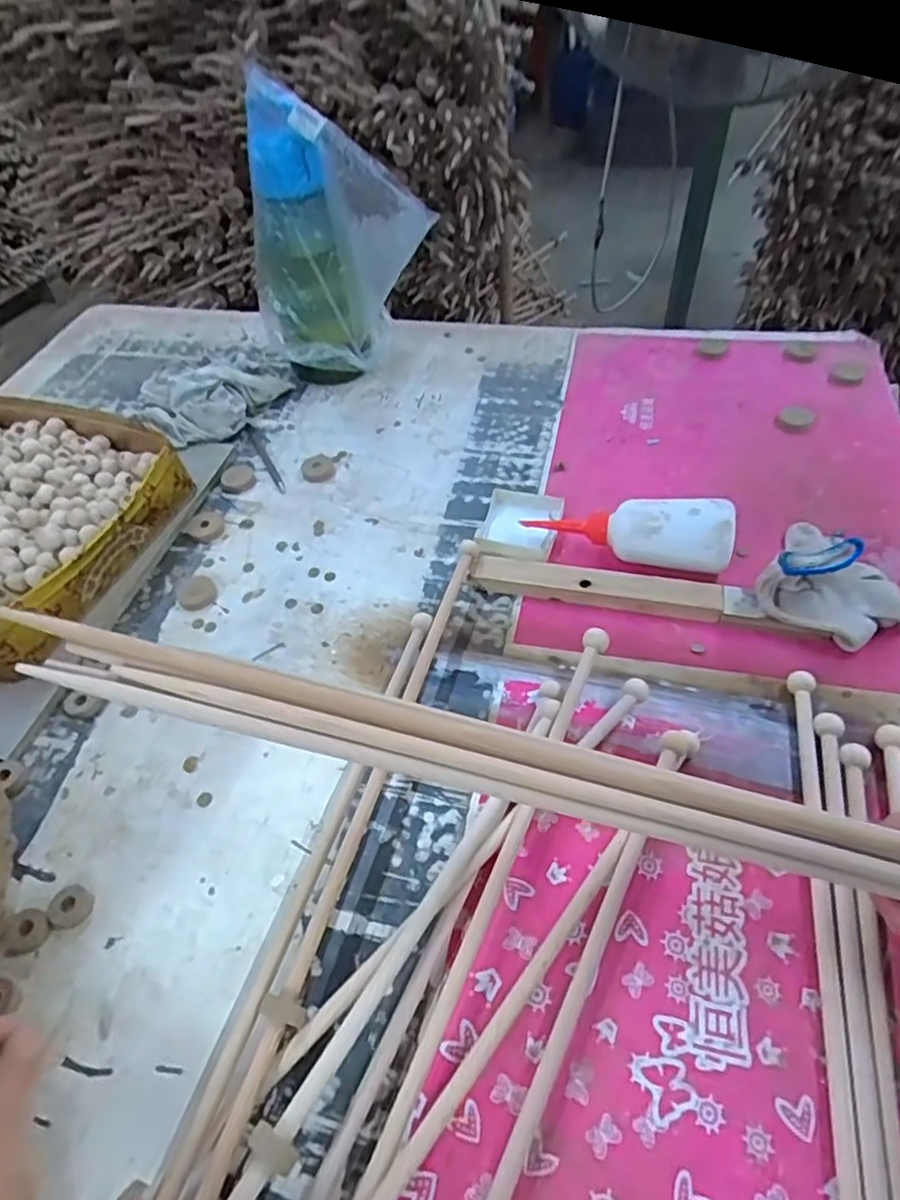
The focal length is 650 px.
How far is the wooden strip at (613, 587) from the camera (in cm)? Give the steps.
Edges: (471, 571), (724, 605)
Physical size ≈ 22.4 cm
Size in the image = √((724 − 471)² + (605 − 571)²) = 255 px
Depth = focal length × physical size ÷ size in the image = 650 × 22.4 ÷ 255 = 57.1 cm
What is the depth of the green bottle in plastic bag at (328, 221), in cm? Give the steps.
Edges: (291, 91), (312, 372)
Physical size ≈ 31.9 cm
Size in the image = √((312 − 291)² + (372 − 91)²) = 282 px
Depth = focal length × physical size ÷ size in the image = 650 × 31.9 ÷ 282 = 73.5 cm
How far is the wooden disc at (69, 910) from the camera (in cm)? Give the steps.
Edges: (47, 907), (93, 907)
Physical size ≈ 3.1 cm
Size in the image = 93 − 47 = 46 px
Depth = focal length × physical size ÷ size in the image = 650 × 3.1 ÷ 46 = 43.8 cm
